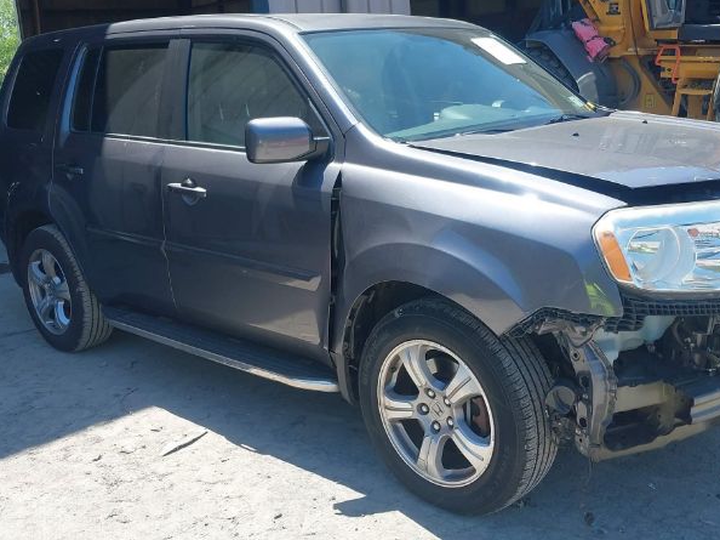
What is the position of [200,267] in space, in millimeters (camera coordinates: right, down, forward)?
(-737, -13, 3931)

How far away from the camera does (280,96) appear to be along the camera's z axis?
3656 millimetres

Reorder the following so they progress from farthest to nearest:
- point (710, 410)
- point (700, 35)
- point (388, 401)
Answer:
1. point (700, 35)
2. point (388, 401)
3. point (710, 410)

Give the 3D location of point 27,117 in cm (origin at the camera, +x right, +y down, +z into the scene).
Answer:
(-202, -93, 513)

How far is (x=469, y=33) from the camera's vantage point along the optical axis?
4.34m

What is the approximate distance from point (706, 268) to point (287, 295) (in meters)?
1.67

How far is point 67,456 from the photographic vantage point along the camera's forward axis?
386cm

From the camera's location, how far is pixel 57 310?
17.0 feet

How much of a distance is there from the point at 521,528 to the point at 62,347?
3163mm

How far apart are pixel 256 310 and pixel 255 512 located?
87 cm

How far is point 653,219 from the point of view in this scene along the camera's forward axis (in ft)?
8.54

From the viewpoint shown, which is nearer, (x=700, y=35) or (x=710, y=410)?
(x=710, y=410)

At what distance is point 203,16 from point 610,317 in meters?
2.67

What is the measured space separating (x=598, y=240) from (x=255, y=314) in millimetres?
1682

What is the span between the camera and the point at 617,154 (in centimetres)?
306

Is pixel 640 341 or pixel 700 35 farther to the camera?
pixel 700 35

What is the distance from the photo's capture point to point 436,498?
3141 millimetres

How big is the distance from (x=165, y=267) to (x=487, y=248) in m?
1.92

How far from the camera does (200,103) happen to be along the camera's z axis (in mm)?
3989

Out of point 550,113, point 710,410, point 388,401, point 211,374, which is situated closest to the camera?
point 710,410

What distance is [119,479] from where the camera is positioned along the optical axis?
3622 millimetres

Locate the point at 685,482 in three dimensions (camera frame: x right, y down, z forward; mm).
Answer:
(1252, 815, 3280)

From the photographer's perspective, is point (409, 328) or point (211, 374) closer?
point (409, 328)
